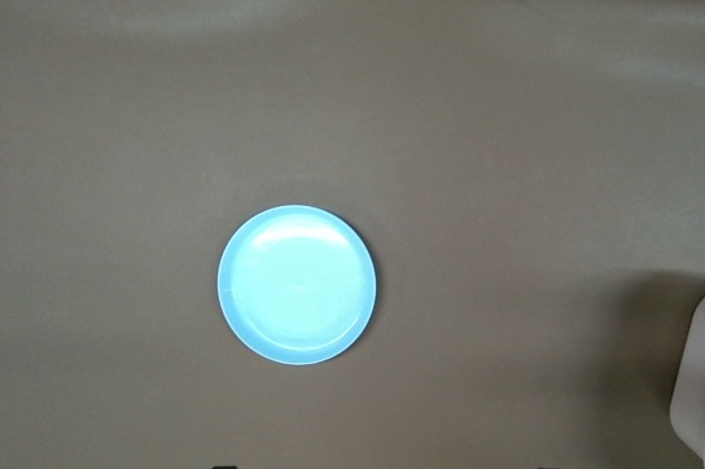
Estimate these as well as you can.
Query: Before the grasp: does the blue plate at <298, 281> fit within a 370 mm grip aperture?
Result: Yes.
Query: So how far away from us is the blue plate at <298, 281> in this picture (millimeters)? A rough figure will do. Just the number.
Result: 593
